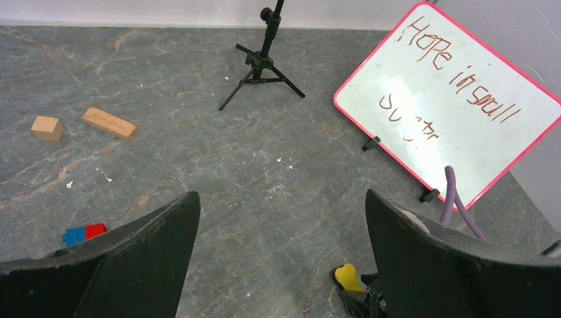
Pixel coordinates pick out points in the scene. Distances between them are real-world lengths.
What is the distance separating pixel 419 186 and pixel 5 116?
0.718 metres

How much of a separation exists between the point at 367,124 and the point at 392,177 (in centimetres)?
12.0

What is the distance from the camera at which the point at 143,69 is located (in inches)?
20.48

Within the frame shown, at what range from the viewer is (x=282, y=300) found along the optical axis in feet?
1.324

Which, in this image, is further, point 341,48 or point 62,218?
point 341,48

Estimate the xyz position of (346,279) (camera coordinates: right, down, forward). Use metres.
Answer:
(0.092, 0.179, 0.428)

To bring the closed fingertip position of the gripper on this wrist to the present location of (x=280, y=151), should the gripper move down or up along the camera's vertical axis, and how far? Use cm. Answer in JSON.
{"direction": "up", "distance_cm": 3.4}

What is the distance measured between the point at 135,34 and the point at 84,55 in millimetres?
104

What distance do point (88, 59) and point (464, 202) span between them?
2.440 feet

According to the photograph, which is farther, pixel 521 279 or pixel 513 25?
pixel 513 25

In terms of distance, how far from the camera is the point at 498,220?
2.047 feet

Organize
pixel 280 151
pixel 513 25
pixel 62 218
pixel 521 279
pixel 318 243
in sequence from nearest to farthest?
pixel 521 279 < pixel 62 218 < pixel 318 243 < pixel 280 151 < pixel 513 25

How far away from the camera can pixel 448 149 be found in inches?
22.10

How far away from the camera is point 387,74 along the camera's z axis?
1.918 feet

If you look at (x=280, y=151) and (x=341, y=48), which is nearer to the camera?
(x=280, y=151)

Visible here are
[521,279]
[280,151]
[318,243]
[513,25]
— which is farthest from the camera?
[513,25]

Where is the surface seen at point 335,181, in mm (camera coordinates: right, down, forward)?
(94, 41, 534)

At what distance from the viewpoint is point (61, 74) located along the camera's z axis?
0.465 metres

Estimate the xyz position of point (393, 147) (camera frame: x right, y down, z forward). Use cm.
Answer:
(22.0, -2.5, 58.2)

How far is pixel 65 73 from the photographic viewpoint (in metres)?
0.468

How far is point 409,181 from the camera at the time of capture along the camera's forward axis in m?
0.595

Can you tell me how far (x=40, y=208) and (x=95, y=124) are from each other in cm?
13.6

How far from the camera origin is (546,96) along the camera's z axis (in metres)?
0.529

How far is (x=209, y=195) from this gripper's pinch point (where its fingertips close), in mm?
320

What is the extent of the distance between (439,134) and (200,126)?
460mm

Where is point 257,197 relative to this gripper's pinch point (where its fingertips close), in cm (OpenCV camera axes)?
(-4.3, 4.2, 32.0)

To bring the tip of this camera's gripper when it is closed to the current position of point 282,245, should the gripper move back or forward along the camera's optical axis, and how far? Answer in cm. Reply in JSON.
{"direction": "forward", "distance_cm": 29.3}
